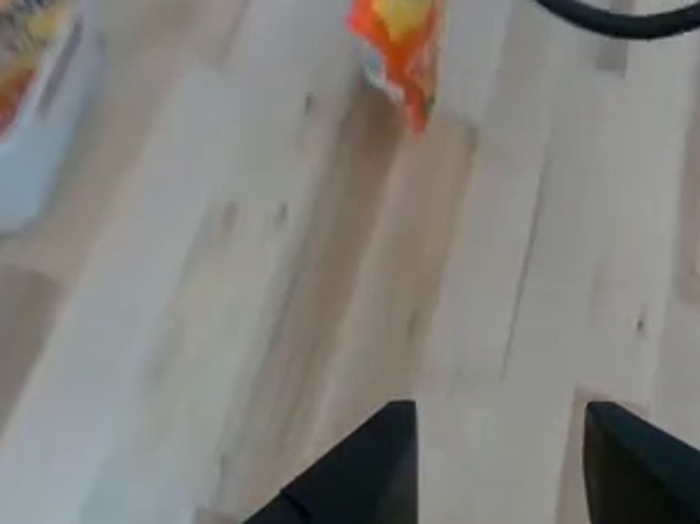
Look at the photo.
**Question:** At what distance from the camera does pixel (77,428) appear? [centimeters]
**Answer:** 35.0 centimeters

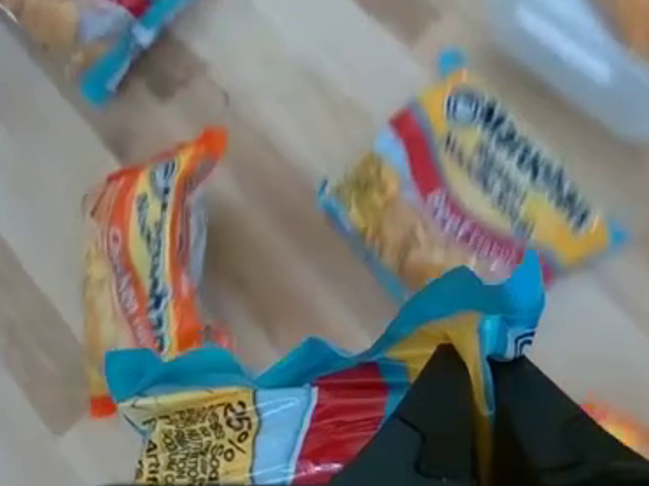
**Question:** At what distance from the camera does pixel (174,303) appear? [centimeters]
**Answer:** 26.8 centimeters

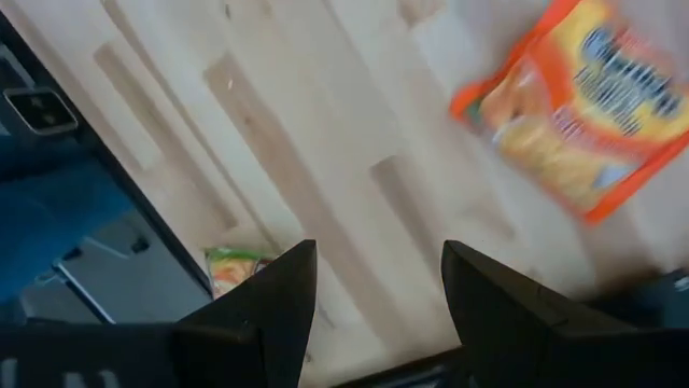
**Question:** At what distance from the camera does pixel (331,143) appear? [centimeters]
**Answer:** 31.4 centimeters

